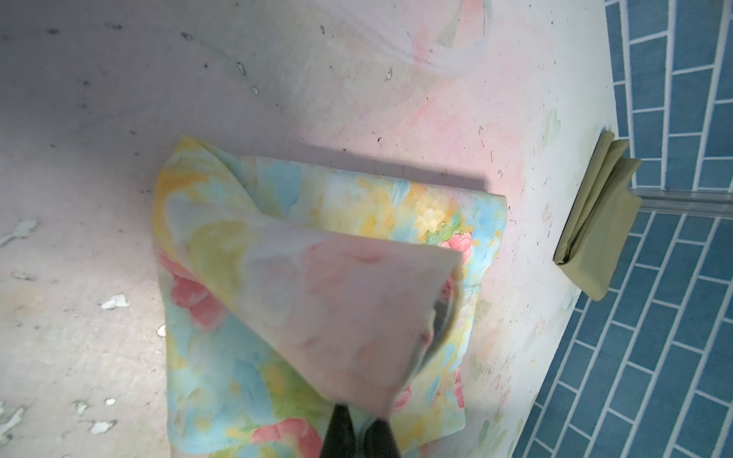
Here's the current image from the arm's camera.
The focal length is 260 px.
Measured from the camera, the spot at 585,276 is 42.5 centimetres away.
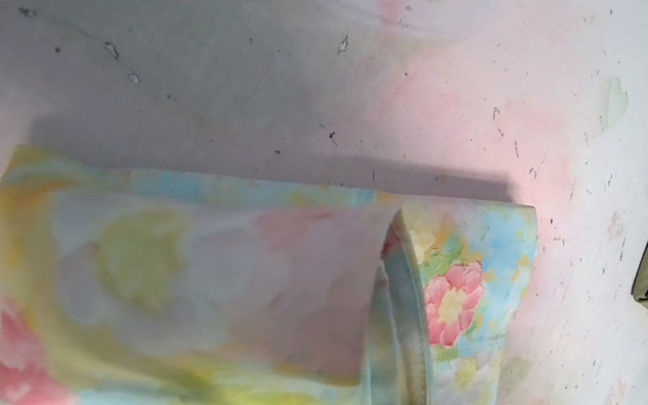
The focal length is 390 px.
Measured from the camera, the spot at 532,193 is 26.3 centimetres away.
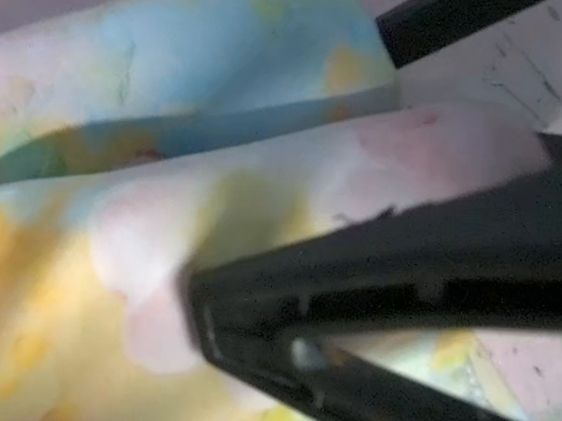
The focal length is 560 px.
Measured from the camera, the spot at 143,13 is 10.0 centimetres away.
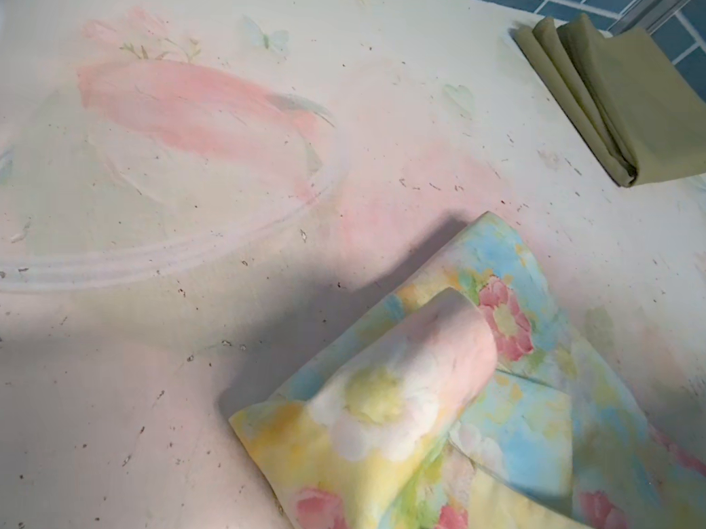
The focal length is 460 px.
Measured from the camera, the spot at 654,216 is 57.3 centimetres away.
